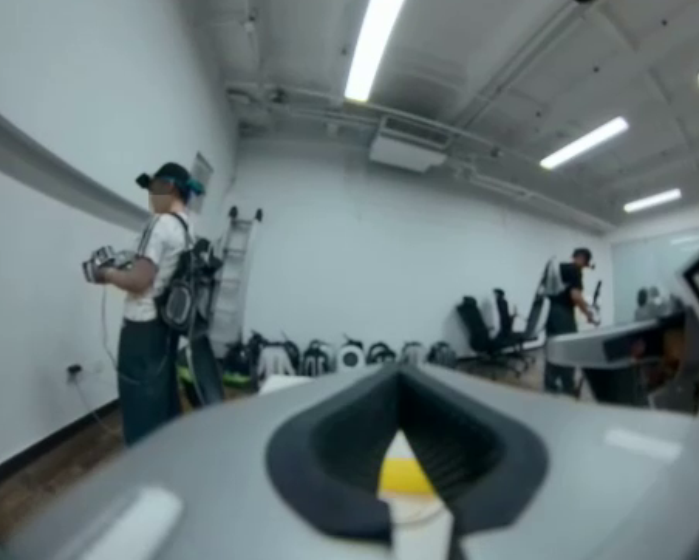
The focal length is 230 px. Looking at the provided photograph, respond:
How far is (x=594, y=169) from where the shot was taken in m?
2.520

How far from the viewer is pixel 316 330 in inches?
112.61

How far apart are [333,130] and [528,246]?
386.1 centimetres

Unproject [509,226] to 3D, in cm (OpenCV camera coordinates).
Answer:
(278.6, -89.7, 339.1)

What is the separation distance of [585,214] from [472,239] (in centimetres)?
292.7

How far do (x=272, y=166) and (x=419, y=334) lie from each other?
2.982 m

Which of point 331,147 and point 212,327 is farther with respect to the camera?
point 331,147

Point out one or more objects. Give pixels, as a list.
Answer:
- corn cob (407, 477)

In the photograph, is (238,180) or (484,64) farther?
(238,180)

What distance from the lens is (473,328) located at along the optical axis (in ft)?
9.282

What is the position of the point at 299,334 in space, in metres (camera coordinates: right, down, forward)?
(-0.605, 0.657, 2.829)

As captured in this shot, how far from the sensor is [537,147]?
8.484ft

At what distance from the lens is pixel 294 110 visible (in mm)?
2281

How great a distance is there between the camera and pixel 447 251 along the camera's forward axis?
3.170 metres

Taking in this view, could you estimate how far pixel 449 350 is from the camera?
2.709 m

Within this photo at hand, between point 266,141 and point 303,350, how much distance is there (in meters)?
2.759

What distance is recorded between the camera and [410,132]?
2.368 meters
